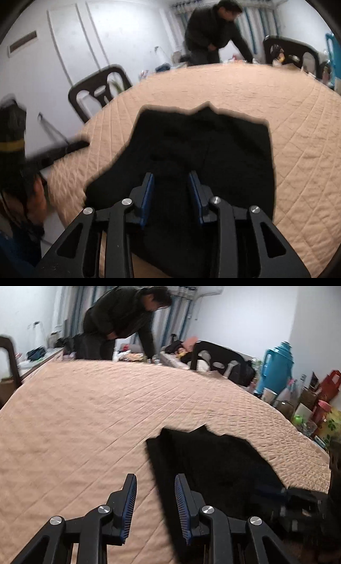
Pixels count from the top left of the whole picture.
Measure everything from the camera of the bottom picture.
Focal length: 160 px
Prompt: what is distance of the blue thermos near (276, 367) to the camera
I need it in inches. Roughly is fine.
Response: 28 in

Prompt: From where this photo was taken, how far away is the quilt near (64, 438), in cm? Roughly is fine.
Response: 21 cm

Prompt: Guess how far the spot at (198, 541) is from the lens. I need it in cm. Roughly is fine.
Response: 6 cm

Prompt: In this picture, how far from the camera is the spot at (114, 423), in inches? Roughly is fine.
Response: 11 in

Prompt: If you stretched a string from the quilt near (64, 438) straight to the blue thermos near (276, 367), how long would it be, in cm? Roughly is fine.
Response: 94 cm

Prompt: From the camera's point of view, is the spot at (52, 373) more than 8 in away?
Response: yes

